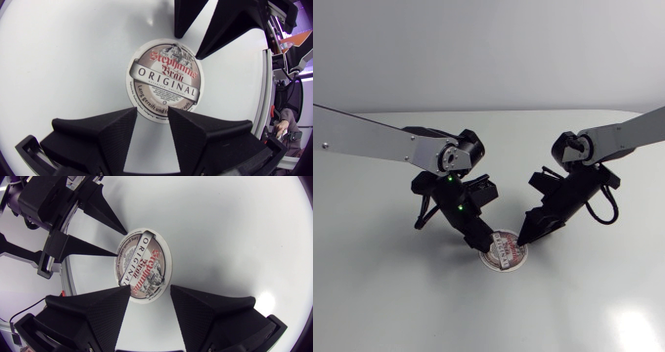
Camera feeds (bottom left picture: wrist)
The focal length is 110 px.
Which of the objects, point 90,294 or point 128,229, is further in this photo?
point 128,229

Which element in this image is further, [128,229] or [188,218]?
[128,229]

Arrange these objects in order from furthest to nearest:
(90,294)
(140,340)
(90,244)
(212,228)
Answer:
(140,340) > (90,244) > (212,228) > (90,294)

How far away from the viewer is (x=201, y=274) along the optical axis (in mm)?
100

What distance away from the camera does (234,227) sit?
82mm

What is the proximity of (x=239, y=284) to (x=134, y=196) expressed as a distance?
18.8 cm

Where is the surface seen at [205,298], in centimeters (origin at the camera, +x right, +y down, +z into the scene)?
(3.8, 2.9, 6.9)

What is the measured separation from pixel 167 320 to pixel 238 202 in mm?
152

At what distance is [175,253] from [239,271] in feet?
0.225

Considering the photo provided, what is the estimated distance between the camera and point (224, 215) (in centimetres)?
8.7

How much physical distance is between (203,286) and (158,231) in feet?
0.268

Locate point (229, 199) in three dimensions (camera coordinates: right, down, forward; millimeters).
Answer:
(80, -61, 83)

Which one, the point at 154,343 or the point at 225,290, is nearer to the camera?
the point at 225,290

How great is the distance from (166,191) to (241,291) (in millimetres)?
146

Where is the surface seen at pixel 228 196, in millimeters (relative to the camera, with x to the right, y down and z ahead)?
(79, -65, 83)

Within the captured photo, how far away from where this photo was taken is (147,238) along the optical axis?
0.138m

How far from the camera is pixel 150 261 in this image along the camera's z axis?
0.134 metres

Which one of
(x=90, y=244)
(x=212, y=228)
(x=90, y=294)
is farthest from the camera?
(x=90, y=244)

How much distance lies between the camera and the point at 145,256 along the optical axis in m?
0.138

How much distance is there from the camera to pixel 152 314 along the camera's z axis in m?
0.128

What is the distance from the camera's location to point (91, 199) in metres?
0.102

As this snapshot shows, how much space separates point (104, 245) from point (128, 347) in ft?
0.667

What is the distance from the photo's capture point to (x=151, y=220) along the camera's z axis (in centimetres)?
13.9
